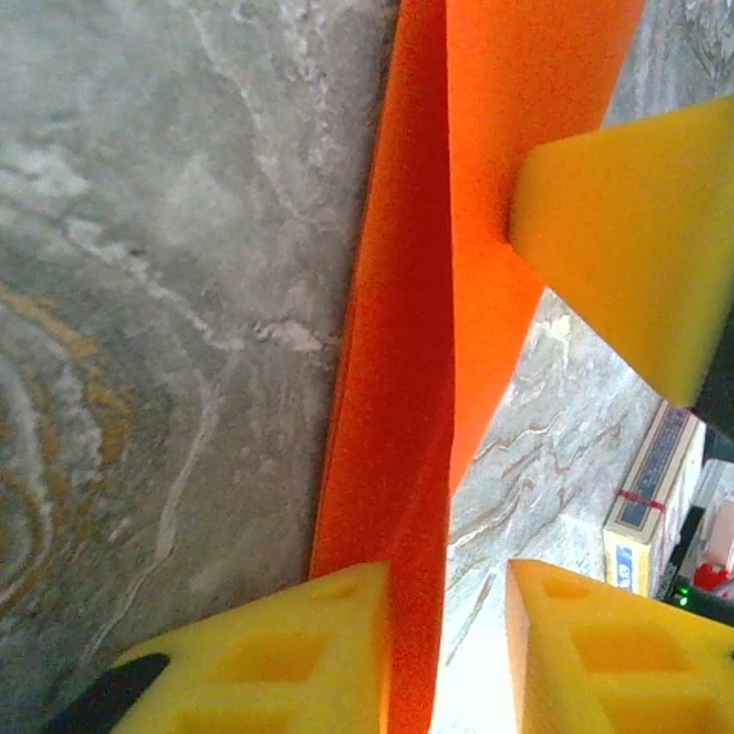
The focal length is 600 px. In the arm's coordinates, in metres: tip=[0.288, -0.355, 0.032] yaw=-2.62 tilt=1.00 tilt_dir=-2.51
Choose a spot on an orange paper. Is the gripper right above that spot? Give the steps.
Orange paper: at (494, 77)
Going straight down, the gripper lands at: (436, 588)
Gap right in the image ≈ 0.029 m
Gap up in the image ≈ 0.074 m
Image right, in the arm's axes = (cos(yaw), sin(yaw)) = (cos(-2.62), sin(-2.62)) = (-0.867, -0.498)
Image up, in the arm's axes = (-sin(yaw), cos(yaw)) = (0.498, -0.867)
Move = gap right × image right + gap up × image up = 0.029 × (-0.867, -0.498) + 0.074 × (0.498, -0.867) = (0.012, -0.079) m
Goal = tip + move = (0.288, -0.355) + (0.012, -0.079) = (0.300, -0.434) m
Length of the move = √(0.012² + (-0.079)²) = 0.080 m
Lined up (within 0.02 m)? 0.080 ≥ 0.02, so no
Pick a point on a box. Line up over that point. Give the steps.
Box: at (653, 500)
Going straight down, the gripper lands at: (436, 588)
Gap right in the image ≈ 0.157 m
Gap up in the image ≈ -0.070 m, ignoring height (the point only appears above the landing spot because of the viewpoint)
Image right, in the arm's axes = (cos(yaw), sin(yaw)) = (cos(-2.62), sin(-2.62)) = (-0.867, -0.498)
Image up, in the arm's axes = (-sin(yaw), cos(yaw)) = (0.498, -0.867)
Move = gap right × image right + gap up × image up = 0.157 × (-0.867, -0.498) + (-0.070) × (0.498, -0.867) = (-0.171, -0.017) m
Goal = tip + move = (0.288, -0.355) + (-0.171, -0.017) = (0.117, -0.372) m
Length of the move = √((-0.171)² + (-0.017)²) = 0.172 m
Lined up before the move (within 0.02 m)? 0.172 ≥ 0.02, so no
